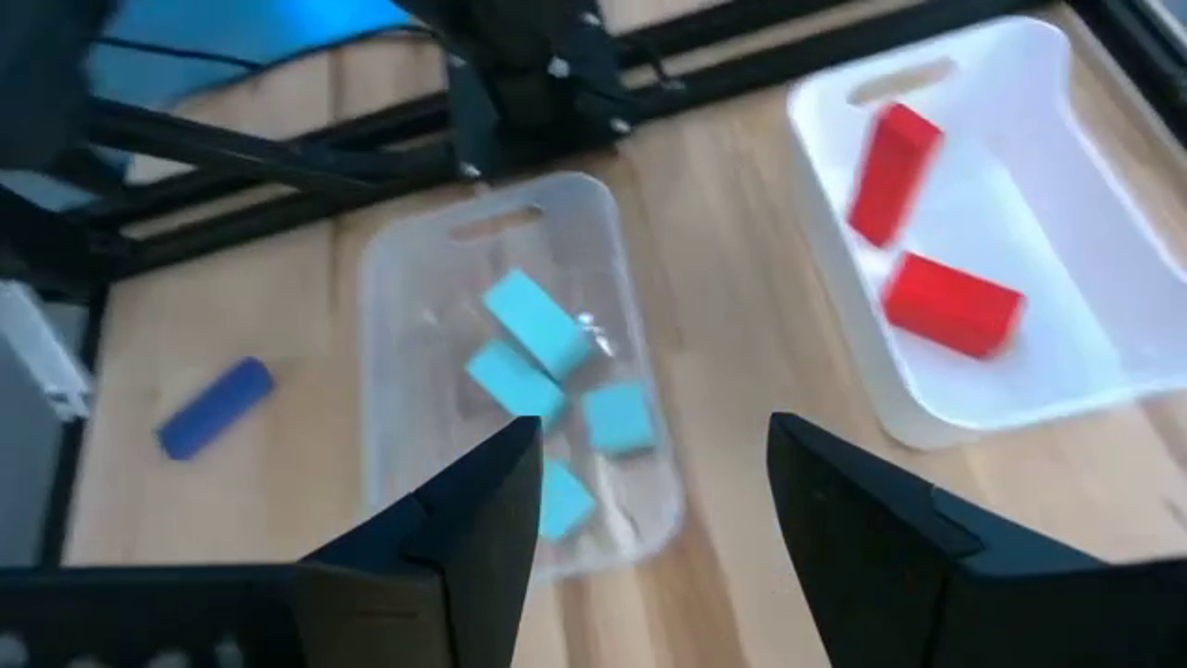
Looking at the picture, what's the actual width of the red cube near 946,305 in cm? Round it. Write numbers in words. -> Four centimetres.
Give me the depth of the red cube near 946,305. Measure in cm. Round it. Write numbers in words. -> Thirty-one centimetres.
